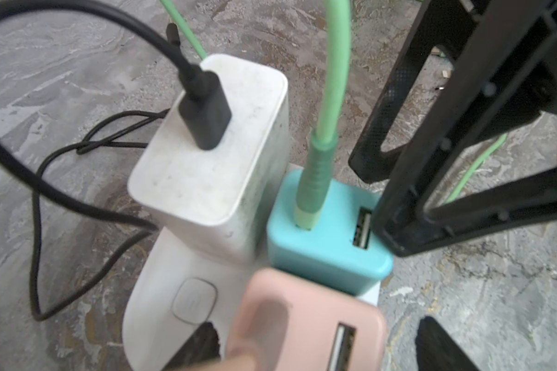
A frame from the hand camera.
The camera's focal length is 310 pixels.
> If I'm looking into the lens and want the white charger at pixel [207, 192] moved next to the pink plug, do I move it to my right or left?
left
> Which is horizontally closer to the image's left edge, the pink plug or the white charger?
the white charger
